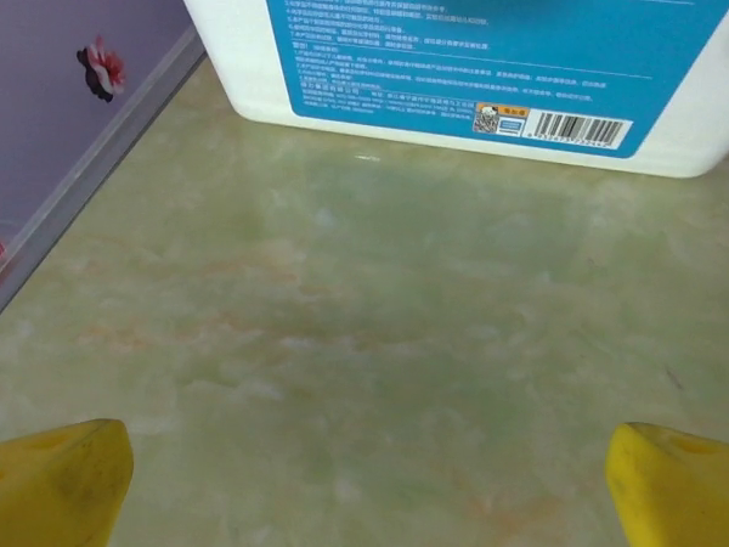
Input: The point at [237, 331]: less than 100 mm from camera?
Output: Nope
Input: The point at [326, 479]: less than 500 mm from camera?
Output: Yep
Input: The point at [239, 11]: less than 94 mm from camera?
Output: Nope
